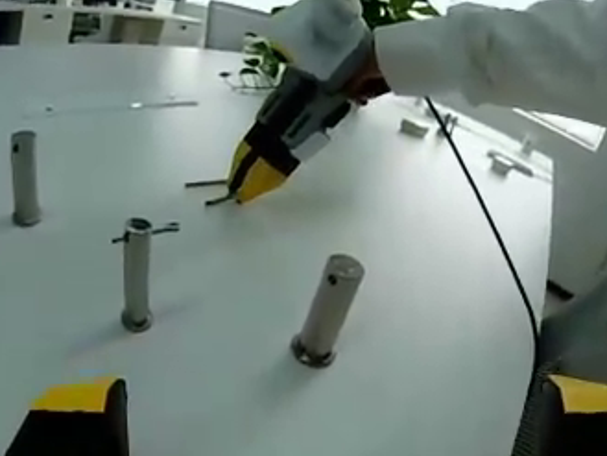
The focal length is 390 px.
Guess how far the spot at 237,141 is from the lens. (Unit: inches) Depth: 19.4 in.
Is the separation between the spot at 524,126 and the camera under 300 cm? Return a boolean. true
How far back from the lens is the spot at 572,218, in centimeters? I'd estimate 194.6 cm.
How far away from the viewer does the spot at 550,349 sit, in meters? It's 0.285 m away.
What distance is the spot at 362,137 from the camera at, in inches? 28.0 in from the camera.
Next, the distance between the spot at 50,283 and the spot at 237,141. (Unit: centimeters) Estimated: 33.6 cm.
